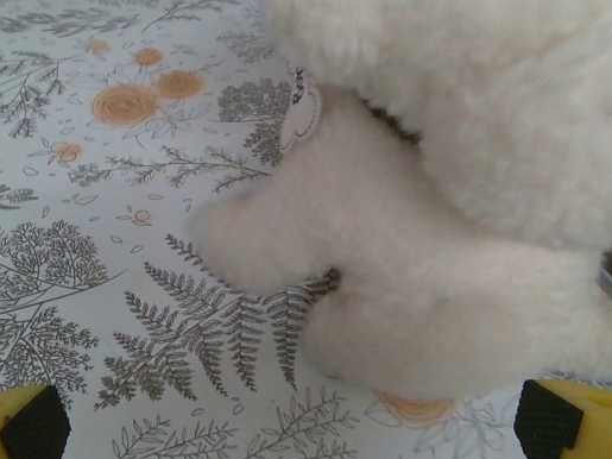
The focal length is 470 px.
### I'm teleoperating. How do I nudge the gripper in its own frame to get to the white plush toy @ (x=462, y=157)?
3.9 cm right; 4.1 cm up; 3.3 cm forward

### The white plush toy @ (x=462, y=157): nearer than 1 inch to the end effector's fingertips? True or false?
False

